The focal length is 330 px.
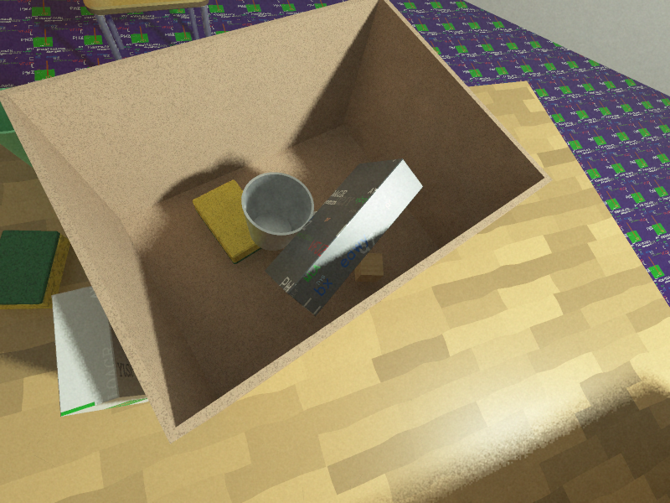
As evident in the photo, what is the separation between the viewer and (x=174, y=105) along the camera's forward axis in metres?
0.356

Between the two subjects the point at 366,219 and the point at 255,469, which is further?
the point at 255,469

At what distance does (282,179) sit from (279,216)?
68 millimetres

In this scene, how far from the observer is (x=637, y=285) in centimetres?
59.2

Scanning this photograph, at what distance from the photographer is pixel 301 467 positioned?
0.395 metres

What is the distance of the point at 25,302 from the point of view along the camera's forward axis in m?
0.376

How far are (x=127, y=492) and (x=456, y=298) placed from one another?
482 millimetres

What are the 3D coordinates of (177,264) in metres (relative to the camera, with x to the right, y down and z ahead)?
(-0.216, 0.018, 0.450)

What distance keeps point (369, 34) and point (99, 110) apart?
33.6cm

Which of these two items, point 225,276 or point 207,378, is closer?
point 207,378

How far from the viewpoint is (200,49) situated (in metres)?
0.321

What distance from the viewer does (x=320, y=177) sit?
0.545m

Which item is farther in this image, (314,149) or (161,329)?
(314,149)

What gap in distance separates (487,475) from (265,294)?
1.240 feet

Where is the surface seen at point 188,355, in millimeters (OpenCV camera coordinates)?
(-168, 119, 379)

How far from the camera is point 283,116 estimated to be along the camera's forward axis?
1.571ft

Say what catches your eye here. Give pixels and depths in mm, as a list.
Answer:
- cube (369, 268): 466 mm
- sponge (227, 220): 455 mm
- cup (275, 209): 462 mm
- box (343, 231): 312 mm

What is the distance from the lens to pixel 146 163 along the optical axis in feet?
1.318
